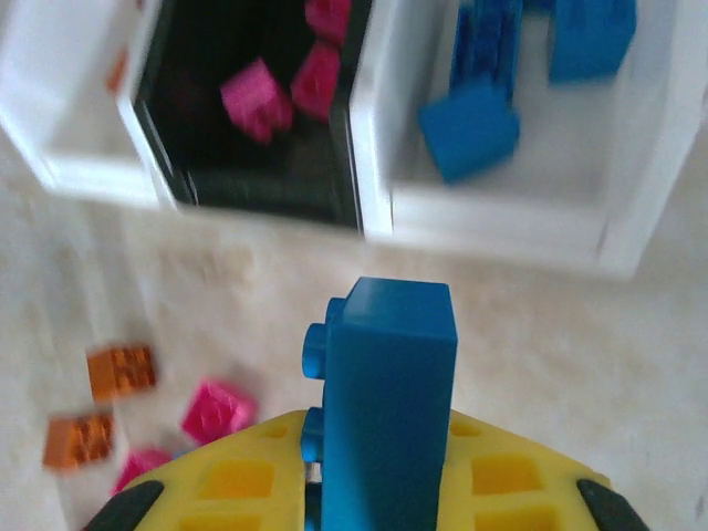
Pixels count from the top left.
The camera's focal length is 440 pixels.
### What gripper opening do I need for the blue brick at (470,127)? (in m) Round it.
Around 0.04 meters, I'd say.

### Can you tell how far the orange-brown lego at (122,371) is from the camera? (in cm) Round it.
I'd estimate 26 centimeters.

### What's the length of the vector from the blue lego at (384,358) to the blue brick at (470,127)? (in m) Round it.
roughly 0.17 meters

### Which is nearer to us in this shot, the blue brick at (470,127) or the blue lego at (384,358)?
Closer: the blue lego

